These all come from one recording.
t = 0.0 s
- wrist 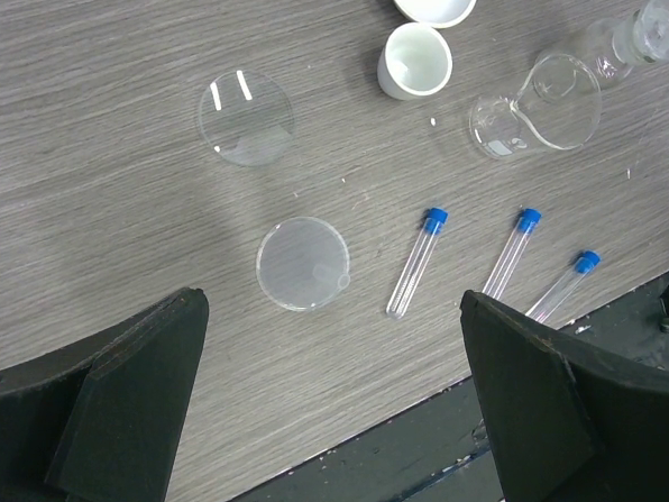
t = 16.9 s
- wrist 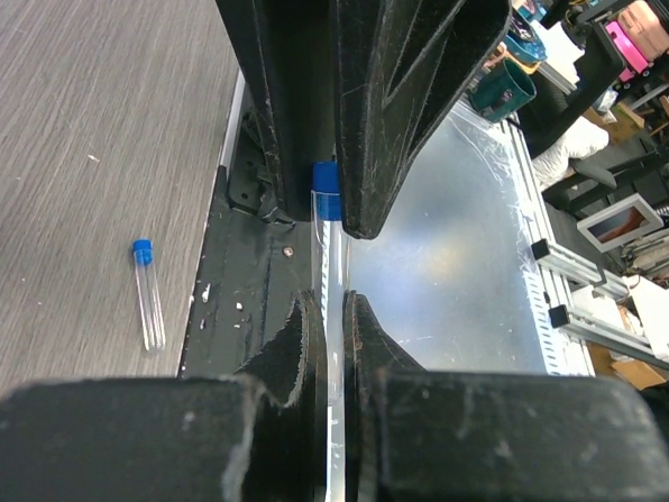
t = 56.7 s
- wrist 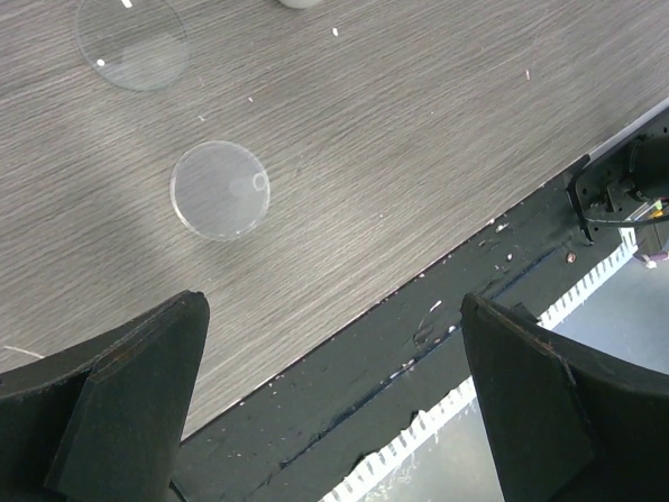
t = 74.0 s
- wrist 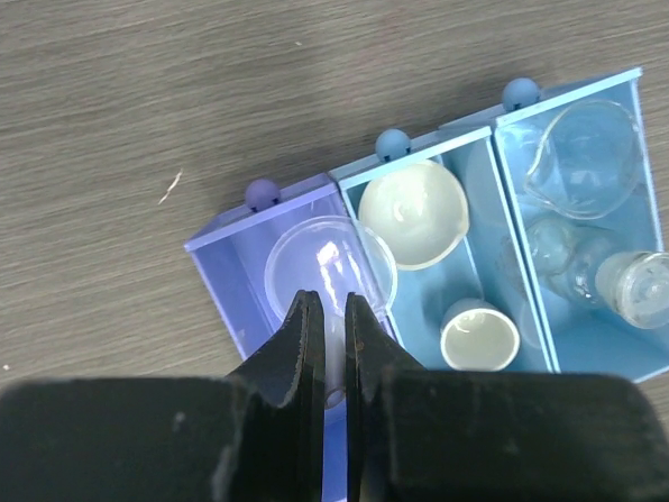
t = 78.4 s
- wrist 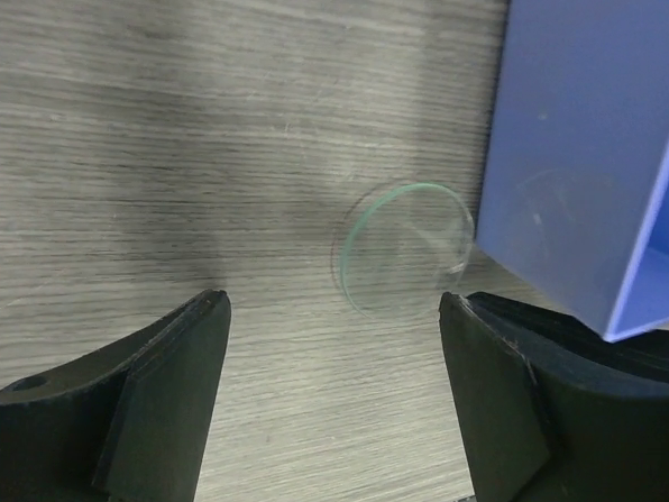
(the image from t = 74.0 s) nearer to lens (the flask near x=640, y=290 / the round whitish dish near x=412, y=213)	The flask
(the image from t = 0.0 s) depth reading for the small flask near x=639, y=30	10 inches
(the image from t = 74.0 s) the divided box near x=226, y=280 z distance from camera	9 inches
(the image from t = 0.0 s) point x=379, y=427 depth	13 inches
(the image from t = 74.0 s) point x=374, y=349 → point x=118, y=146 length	9 inches
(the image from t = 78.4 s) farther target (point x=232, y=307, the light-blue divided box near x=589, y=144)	Point x=232, y=307
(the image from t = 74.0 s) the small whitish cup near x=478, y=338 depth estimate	10 inches
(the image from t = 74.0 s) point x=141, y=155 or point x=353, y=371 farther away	Point x=141, y=155
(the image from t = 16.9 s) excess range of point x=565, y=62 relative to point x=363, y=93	43 inches
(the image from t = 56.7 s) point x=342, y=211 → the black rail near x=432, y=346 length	5 inches
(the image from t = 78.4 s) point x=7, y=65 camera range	4 inches
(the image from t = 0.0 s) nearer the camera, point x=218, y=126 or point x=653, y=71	Point x=218, y=126
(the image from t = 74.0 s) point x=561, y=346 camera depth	11 inches
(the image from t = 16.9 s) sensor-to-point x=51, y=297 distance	11 inches
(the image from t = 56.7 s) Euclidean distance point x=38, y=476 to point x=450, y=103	14 inches
